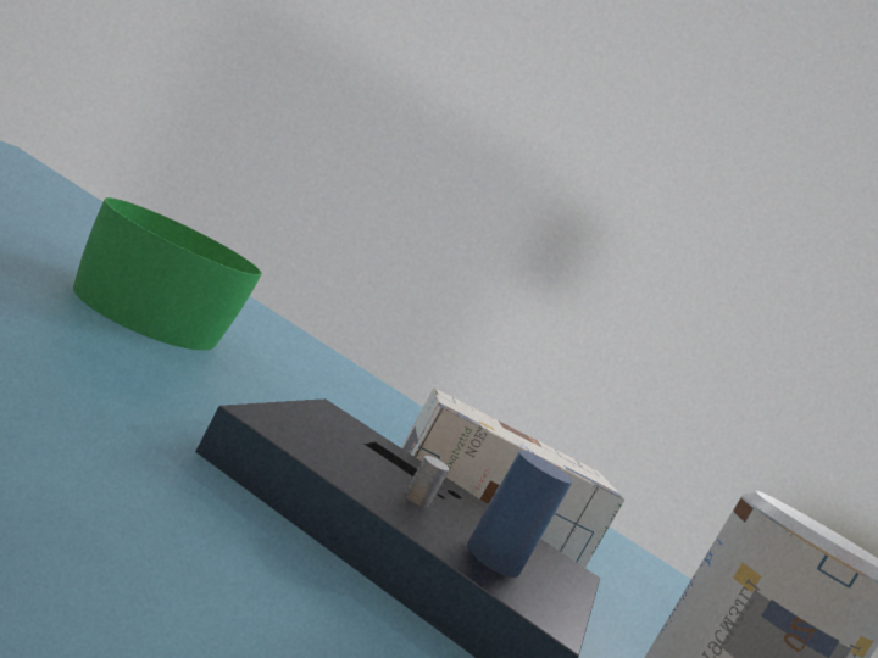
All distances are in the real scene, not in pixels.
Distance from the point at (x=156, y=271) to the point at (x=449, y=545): 280 millimetres
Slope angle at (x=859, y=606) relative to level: 90 degrees
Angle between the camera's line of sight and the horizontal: 5 degrees
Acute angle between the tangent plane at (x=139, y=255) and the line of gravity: 3 degrees
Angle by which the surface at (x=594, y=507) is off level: 90 degrees
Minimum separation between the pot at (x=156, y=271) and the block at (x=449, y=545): 113 millimetres
